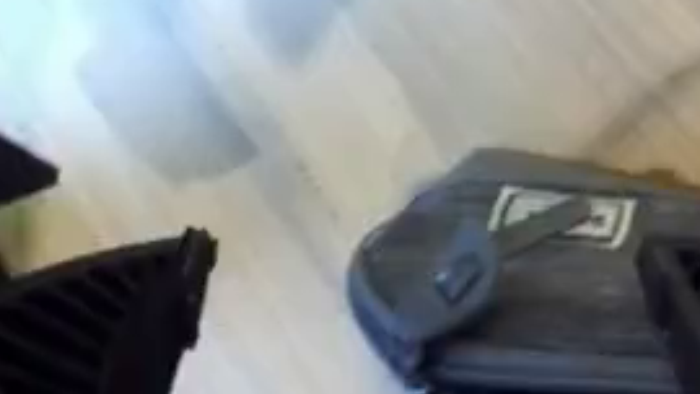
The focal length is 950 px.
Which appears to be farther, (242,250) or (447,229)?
(242,250)

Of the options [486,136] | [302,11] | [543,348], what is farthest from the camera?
[302,11]

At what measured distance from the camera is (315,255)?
34.1 centimetres

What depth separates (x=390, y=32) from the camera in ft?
1.03

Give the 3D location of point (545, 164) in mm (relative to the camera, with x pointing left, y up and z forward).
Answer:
(-60, 10, 286)

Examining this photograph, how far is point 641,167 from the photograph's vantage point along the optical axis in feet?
0.92

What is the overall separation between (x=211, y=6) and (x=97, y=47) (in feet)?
0.18

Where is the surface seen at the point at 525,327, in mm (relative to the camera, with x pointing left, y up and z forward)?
(-40, -30, 215)

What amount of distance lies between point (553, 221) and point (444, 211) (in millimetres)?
31

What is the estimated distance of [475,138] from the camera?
1.001 ft

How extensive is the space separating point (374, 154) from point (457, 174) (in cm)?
4.5

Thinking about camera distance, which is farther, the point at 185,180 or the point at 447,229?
the point at 185,180

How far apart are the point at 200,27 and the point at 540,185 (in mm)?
148

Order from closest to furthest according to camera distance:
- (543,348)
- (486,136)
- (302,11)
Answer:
(543,348) → (486,136) → (302,11)

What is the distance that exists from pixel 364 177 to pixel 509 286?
10.7cm

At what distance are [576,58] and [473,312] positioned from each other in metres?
0.11

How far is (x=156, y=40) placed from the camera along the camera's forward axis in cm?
35.9

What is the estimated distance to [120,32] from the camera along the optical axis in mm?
367

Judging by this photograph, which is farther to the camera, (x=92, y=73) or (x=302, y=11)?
(x=92, y=73)

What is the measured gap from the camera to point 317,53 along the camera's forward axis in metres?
0.33

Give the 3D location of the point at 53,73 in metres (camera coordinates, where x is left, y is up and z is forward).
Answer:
(0.117, 0.049, 0.385)

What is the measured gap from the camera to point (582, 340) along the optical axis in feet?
0.71

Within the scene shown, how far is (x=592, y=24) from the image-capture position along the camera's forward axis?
0.28 meters
